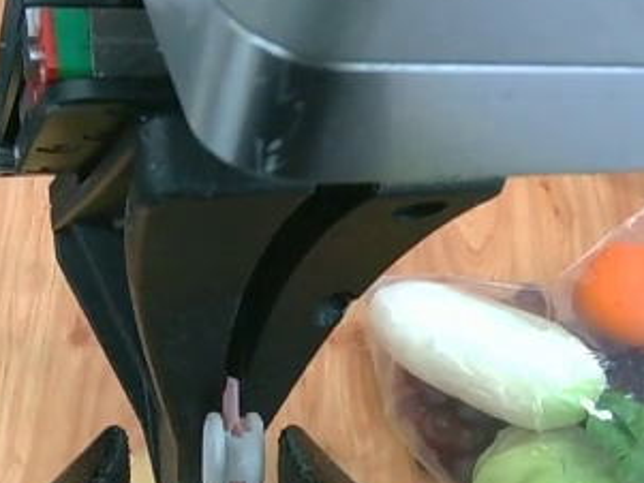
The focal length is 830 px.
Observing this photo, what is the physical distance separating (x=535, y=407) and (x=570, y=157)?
15.16 inches

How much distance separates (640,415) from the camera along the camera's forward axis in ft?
1.381

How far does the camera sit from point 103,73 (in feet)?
0.311

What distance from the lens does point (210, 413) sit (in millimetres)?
150

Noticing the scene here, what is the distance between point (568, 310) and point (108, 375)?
26.3 centimetres

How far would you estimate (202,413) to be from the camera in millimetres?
150

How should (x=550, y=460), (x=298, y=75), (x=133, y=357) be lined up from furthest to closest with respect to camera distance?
(x=550, y=460) → (x=133, y=357) → (x=298, y=75)

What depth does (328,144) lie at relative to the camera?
0.057 m

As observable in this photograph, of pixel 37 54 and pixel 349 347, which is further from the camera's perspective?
pixel 349 347

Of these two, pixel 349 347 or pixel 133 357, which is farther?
pixel 349 347

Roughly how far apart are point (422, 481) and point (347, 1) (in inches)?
19.03

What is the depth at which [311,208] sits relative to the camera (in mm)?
119

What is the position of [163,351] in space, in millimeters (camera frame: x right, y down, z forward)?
(-26, 18, 135)

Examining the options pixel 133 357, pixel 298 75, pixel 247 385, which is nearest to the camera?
pixel 298 75

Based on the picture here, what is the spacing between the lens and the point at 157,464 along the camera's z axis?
0.575 ft

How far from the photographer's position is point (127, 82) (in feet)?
0.315

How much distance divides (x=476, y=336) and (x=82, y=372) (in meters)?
0.219

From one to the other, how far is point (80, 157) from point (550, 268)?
1.723ft

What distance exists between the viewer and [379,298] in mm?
471

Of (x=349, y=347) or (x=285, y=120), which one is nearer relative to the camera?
(x=285, y=120)

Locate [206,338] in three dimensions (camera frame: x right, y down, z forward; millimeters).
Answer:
(-19, 16, 136)

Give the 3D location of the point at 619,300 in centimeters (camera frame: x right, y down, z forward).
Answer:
(16.1, 3.4, 47.5)
